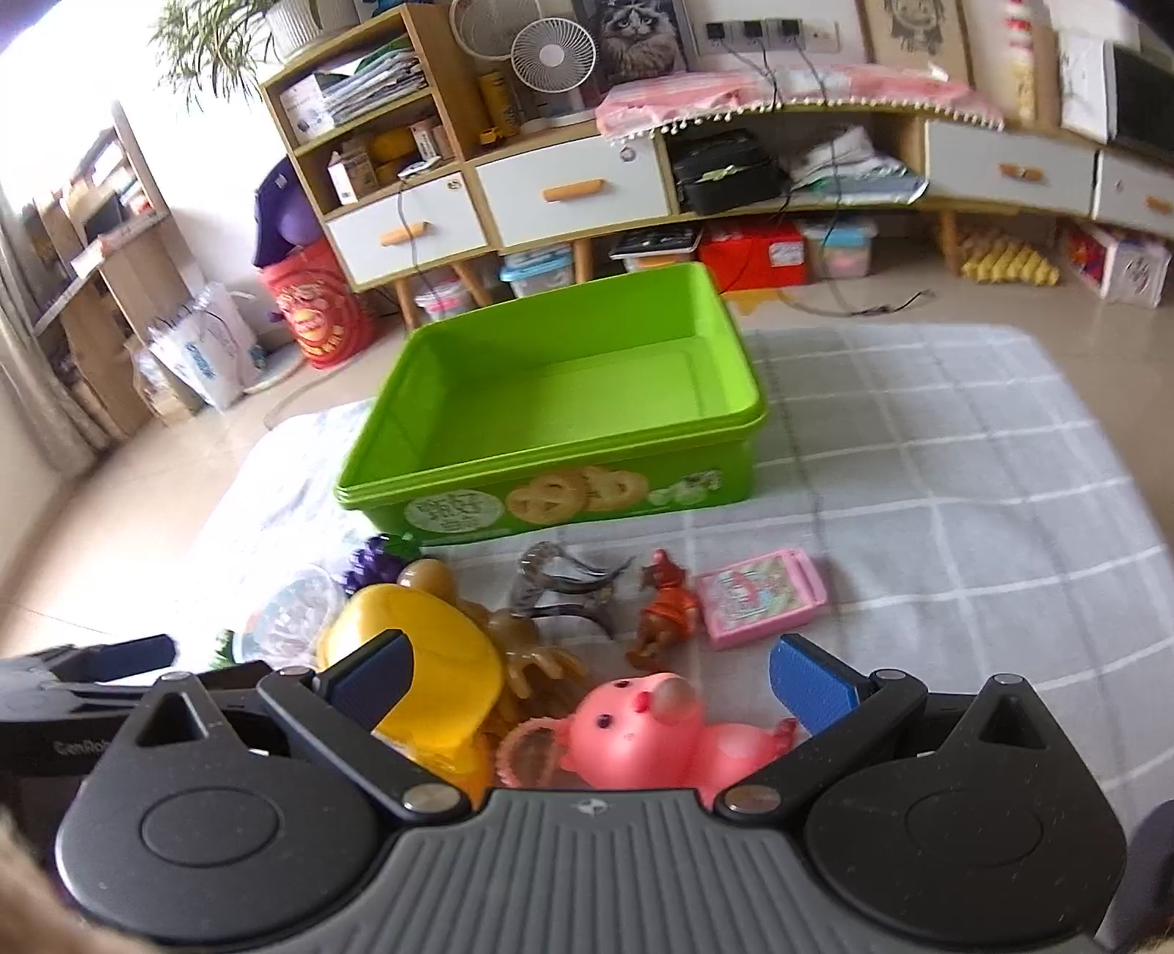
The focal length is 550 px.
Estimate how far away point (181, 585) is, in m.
0.400
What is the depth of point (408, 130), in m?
1.003
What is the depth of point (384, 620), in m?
0.196
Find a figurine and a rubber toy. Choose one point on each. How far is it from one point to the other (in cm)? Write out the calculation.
Figurine: pixel (670, 617), depth ≈ 24.8 cm
Rubber toy: pixel (637, 733), depth ≈ 18.3 cm
Difference across the image ≈ 3.6 cm
Depth difference = 24.8 − 18.3 = 6.5 cm
Straight-line distance = √(difference across the image² + depth difference²) = √(3.6² + 6.5²) = 7.4 cm
